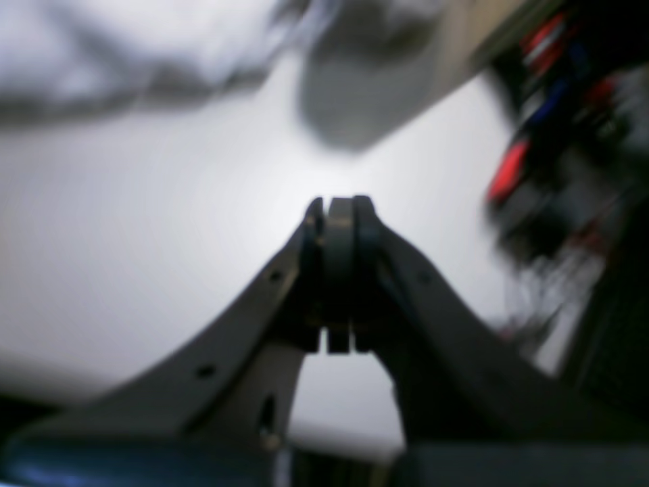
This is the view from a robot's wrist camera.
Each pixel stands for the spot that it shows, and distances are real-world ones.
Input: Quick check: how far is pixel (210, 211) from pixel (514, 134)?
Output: 29.5 cm
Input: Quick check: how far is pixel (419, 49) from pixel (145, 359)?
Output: 29.8 cm
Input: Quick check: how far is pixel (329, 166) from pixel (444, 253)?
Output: 10.8 cm
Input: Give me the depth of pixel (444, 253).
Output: 27.2 cm
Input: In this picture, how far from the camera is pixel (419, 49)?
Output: 30.4 cm
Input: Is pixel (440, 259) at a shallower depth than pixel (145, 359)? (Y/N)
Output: N
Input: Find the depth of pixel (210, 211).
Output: 20.0 cm
